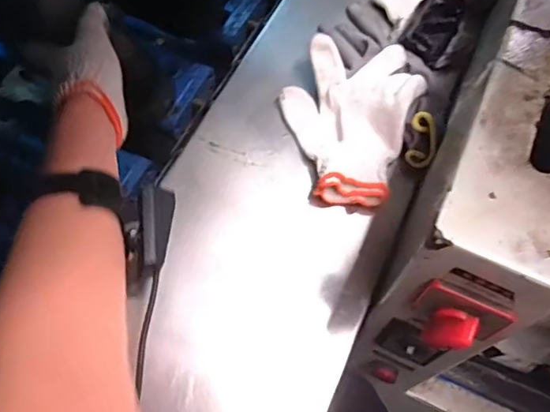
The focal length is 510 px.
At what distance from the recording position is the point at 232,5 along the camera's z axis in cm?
65.3

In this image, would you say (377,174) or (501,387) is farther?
(501,387)

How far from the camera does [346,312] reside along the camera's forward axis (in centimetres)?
45.4

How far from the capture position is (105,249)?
1.138 feet

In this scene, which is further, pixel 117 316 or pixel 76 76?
pixel 76 76

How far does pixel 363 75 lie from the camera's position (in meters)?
0.545

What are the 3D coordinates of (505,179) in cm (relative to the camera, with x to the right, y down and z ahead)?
(15.2, -1.7, 33.7)

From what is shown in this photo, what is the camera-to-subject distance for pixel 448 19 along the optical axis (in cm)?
58.6

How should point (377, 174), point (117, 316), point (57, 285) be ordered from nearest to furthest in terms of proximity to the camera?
point (57, 285) < point (117, 316) < point (377, 174)

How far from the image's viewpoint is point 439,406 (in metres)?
0.627

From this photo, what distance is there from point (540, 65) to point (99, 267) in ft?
1.155

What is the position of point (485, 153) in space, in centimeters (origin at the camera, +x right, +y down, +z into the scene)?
(14.3, -3.6, 34.7)

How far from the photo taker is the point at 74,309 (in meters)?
0.302

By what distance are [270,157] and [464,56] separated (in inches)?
10.72

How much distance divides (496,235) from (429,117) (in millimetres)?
213

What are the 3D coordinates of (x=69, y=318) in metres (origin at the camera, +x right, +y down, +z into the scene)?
(-0.120, 0.065, 0.296)

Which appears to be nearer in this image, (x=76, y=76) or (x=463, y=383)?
(x=76, y=76)

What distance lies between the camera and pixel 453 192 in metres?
0.329

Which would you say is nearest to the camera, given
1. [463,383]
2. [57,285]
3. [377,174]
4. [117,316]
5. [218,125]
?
[57,285]

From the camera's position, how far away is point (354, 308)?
0.456m

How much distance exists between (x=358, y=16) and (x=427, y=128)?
0.160 m

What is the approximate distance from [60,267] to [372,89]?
14.16 inches

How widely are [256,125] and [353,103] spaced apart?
0.339ft
